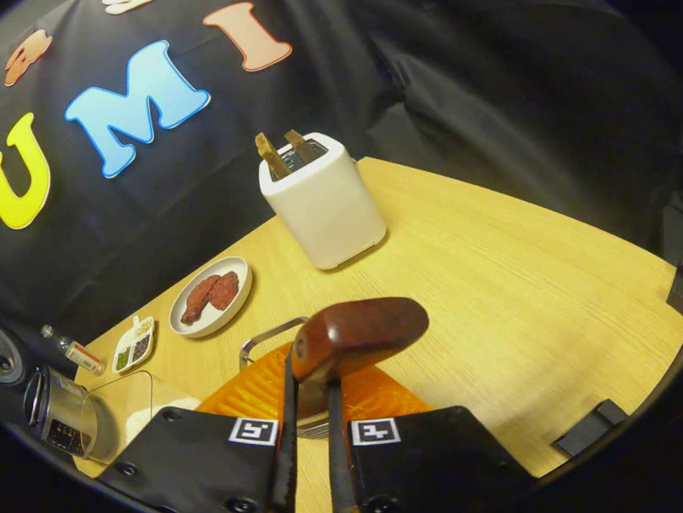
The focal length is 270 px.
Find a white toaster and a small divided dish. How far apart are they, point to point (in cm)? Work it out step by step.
White toaster: pixel (325, 202), depth ≈ 31.8 cm
Small divided dish: pixel (134, 343), depth ≈ 47.0 cm
Gap across the image ≈ 53.3 cm
Depth gap = 47.0 - 31.8 = 15.2 cm
Straight-line distance = sqrt(gap across the image^2 + depth gap^2) = sqrt(53.3^2 + 15.2^2) = 55.4 cm
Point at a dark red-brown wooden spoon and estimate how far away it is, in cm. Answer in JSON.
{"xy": [359, 332], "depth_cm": 6.9}
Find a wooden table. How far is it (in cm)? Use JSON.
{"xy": [533, 291], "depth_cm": 19.0}
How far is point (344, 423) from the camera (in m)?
0.069
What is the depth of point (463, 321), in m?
0.216
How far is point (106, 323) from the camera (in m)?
0.672
